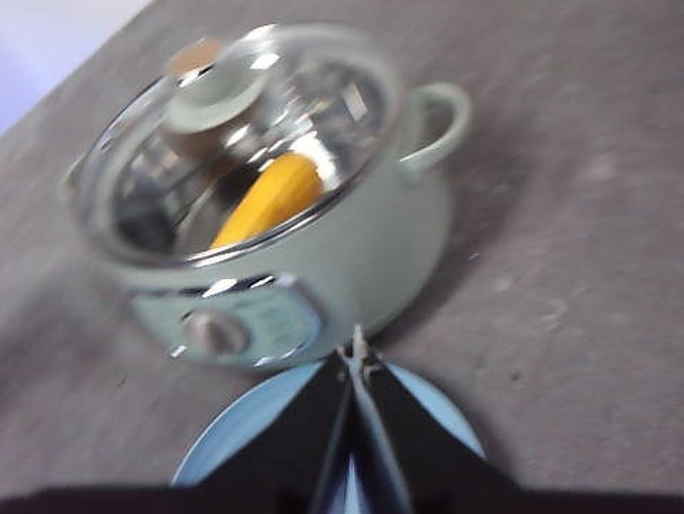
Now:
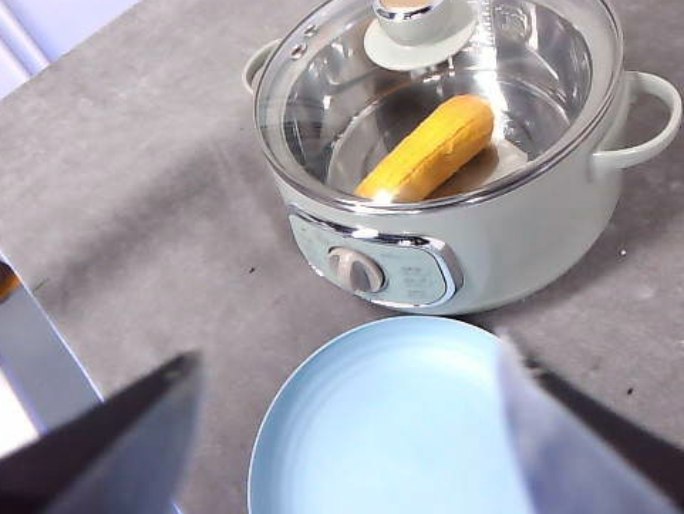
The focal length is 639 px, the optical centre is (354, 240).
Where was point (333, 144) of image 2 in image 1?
[176, 229]
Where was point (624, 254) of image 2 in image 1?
[476, 256]
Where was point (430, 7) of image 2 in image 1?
[214, 64]
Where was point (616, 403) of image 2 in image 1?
[505, 390]
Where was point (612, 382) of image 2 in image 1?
[497, 374]
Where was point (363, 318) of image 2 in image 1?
[244, 390]
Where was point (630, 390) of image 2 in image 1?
[515, 376]
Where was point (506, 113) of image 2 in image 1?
[331, 161]
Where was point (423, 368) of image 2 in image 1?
hidden
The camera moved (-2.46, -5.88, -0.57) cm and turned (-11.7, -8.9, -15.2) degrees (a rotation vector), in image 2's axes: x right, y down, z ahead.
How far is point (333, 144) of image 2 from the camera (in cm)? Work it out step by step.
Same point in image 1: (176, 229)
Lens distortion: small
With the camera's turn undone = (176, 229) rotated by (11.7, 8.9, 15.2) degrees = (301, 66)
Disparity in y = 66 - 144 = -78 px
Pixels from centre = 66 - 240 = -174 px
Depth = (focal length * move down - pixels from centre * move ahead) / disparity = (639 * (-5.88) - (-174) * (-0.57)) / (-78) = (-3757.32 - 99.18) / (-78) = -3856.5 / (-78) = 49.4 cm
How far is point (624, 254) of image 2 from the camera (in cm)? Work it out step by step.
Same point in image 1: (476, 256)
Lens distortion: small
With the camera's turn undone = (476, 256) rotated by (11.7, 8.9, 15.2) degrees = (593, 171)
Disparity in y = 171 - 254 = -83 px
Pixels from centre = 171 - 240 = -69 px
Depth = (focal length * move down - pixels from centre * move ahead) / disparity = (639 * (-5.88) - (-69) * (-0.57)) / (-83) = (-3757.32 - 39.33) / (-83) = -3796.65 / (-83) = 45.7 cm
